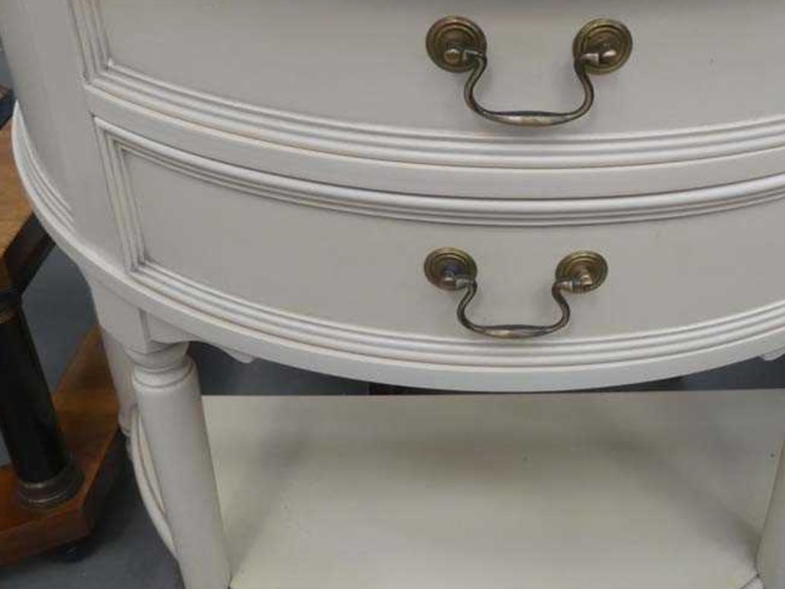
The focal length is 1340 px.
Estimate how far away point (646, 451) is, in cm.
145.5
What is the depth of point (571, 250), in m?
0.871
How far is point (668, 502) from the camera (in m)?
1.386
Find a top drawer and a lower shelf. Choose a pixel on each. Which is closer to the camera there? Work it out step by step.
Top drawer: at (400, 108), depth ≈ 81.4 cm
Lower shelf: at (491, 525), depth ≈ 136.5 cm
Comparison: 81.4 < 136.5
Answer: top drawer
